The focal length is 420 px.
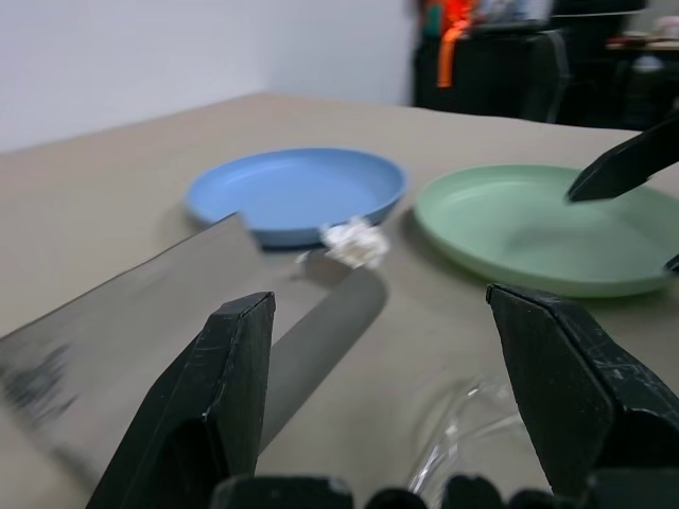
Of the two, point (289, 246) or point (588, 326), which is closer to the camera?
point (588, 326)

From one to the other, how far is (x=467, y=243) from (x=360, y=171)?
15.8 centimetres

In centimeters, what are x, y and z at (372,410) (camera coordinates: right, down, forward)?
(1.5, 6.8, 19.0)

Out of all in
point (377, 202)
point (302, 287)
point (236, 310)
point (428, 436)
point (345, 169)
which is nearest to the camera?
point (236, 310)

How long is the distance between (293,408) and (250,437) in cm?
11.6

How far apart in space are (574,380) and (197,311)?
8.56 inches

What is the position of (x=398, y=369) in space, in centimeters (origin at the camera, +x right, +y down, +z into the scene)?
(2.9, 5.5, 21.1)

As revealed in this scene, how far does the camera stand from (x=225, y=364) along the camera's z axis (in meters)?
0.07

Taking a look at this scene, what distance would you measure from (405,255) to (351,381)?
0.12m

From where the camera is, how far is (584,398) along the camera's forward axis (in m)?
0.07

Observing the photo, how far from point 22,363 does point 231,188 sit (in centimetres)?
26.0

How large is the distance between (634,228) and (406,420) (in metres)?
0.25

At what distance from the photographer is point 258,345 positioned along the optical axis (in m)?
0.09

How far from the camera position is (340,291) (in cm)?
22.3

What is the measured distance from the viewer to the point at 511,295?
0.305ft

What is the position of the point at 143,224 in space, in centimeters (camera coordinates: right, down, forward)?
(-17.0, -3.2, 36.1)

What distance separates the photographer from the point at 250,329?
0.271 feet

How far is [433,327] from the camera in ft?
0.78

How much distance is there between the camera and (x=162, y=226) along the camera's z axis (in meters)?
0.36

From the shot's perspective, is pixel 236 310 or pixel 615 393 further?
pixel 236 310

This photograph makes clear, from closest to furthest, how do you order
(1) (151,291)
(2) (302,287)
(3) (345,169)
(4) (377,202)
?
(1) (151,291)
(2) (302,287)
(4) (377,202)
(3) (345,169)

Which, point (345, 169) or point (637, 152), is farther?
point (345, 169)

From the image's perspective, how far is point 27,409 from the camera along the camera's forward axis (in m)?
0.18
